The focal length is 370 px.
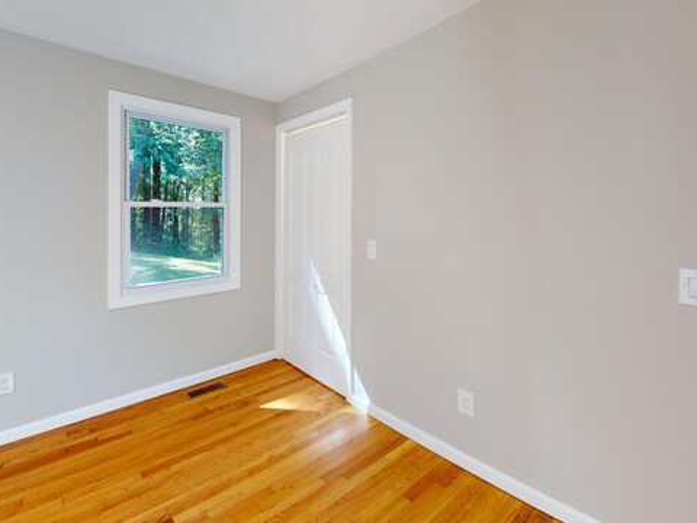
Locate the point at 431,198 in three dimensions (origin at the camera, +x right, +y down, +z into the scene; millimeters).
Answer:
(481, -363, 2094)

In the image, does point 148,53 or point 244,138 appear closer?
point 148,53

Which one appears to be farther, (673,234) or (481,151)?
(481,151)

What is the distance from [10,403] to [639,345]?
3.31 meters

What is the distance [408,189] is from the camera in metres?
2.22

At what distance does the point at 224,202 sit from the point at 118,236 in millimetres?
849

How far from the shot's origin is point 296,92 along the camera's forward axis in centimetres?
304

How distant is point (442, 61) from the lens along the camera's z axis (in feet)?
6.53

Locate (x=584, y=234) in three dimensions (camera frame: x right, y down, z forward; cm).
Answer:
(98, -11, 150)

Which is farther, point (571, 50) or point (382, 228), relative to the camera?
point (382, 228)

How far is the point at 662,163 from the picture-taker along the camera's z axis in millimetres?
1300

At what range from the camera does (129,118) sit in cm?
266

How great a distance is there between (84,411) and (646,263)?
327cm

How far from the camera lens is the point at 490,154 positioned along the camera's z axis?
5.90ft

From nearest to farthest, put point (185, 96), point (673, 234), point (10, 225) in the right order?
point (673, 234) < point (10, 225) < point (185, 96)

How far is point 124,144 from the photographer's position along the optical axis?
2.61 meters

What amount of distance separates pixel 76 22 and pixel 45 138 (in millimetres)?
706

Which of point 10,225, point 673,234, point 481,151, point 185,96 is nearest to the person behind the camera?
point 673,234

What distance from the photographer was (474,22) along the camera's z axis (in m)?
1.84

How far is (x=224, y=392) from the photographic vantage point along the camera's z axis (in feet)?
9.36

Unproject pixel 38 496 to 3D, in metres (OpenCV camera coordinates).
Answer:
(-1.51, 1.14, 1.80)

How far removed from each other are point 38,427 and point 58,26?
2.40 meters

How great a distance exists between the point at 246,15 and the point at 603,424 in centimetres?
259
